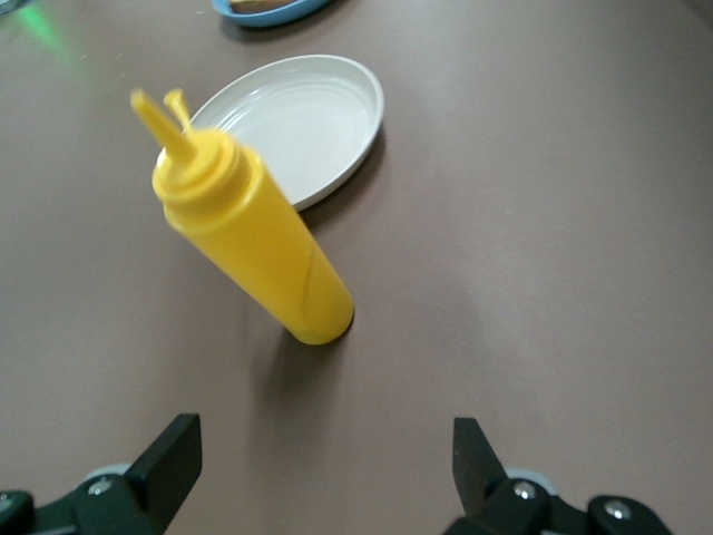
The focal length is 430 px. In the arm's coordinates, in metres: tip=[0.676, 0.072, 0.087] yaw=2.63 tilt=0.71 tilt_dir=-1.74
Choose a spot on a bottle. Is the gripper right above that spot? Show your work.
Bottle: pixel (221, 197)
Going straight down, the gripper lands at: (380, 455)
Gap right in the picture: about -0.025 m
Gap up in the picture: about 0.074 m
Picture right, in the arm's axes = (cos(yaw), sin(yaw)) = (cos(2.63), sin(2.63)) = (-0.872, 0.490)
Picture up, in the arm's axes = (-sin(yaw), cos(yaw)) = (-0.490, -0.872)
Move = gap right * picture right + gap up * picture up = -0.025 * (-0.872, 0.490) + 0.074 * (-0.490, -0.872) = (-0.014, -0.077) m
Target = tip + move = (0.676, 0.072) + (-0.014, -0.077) = (0.662, -0.005) m
Distance to move = sqrt((-0.014)^2 + (-0.077)^2) = 0.078 m
Lined up (within 0.02 m)? 0.078 >= 0.02, so no
